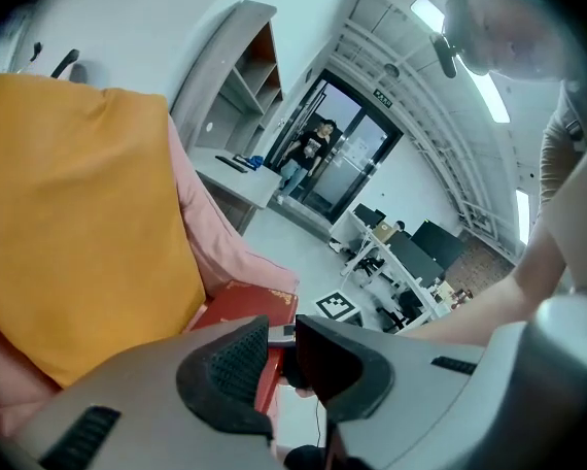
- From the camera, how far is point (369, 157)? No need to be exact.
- about 2.6 meters
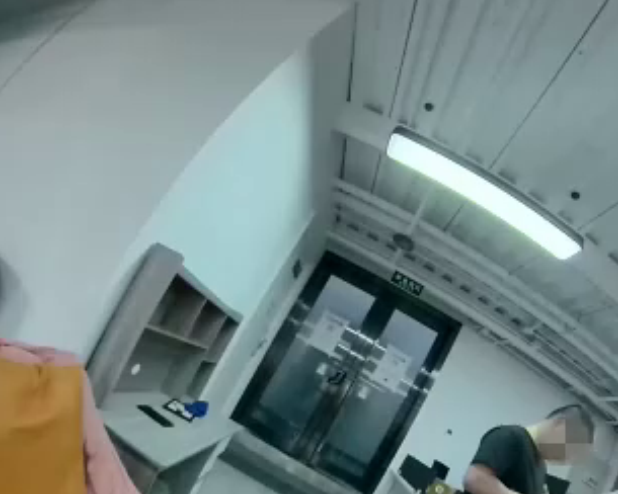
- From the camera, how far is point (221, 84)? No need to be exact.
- about 1.3 meters
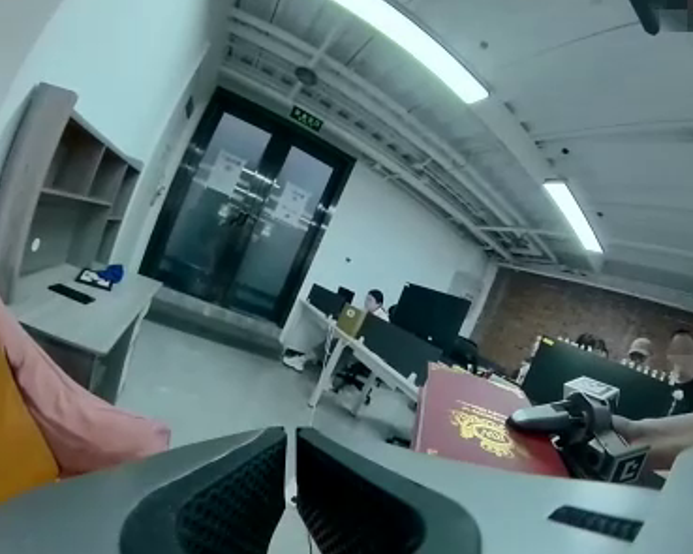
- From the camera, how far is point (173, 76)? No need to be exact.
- about 1.5 meters
